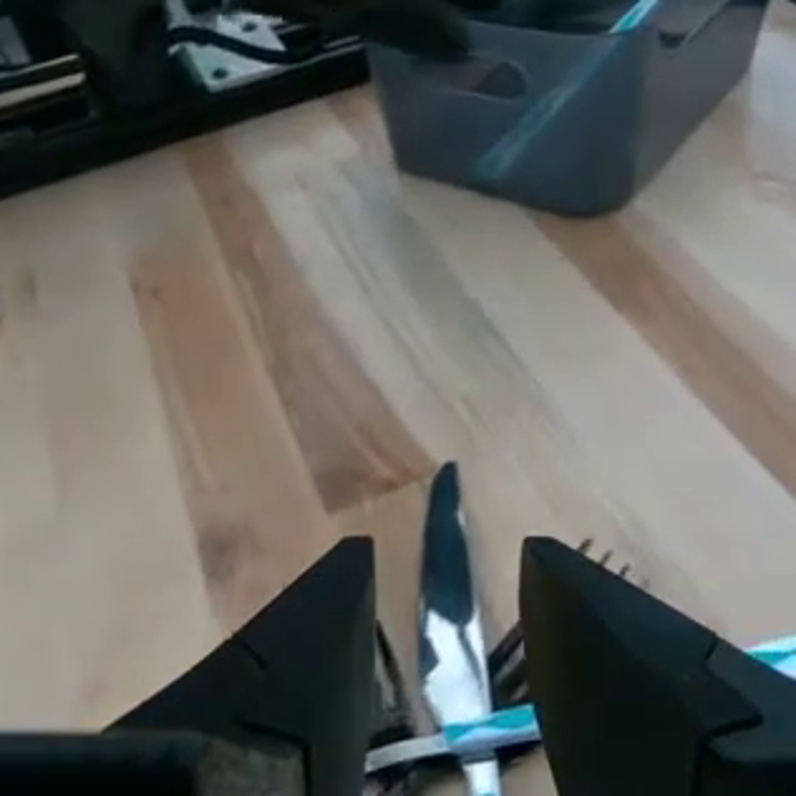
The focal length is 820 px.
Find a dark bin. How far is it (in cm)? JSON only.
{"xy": [545, 124], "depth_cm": 33.9}
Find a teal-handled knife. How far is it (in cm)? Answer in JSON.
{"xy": [454, 681], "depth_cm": 22.0}
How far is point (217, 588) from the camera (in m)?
0.257
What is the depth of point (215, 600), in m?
0.254
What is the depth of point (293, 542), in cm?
26.5
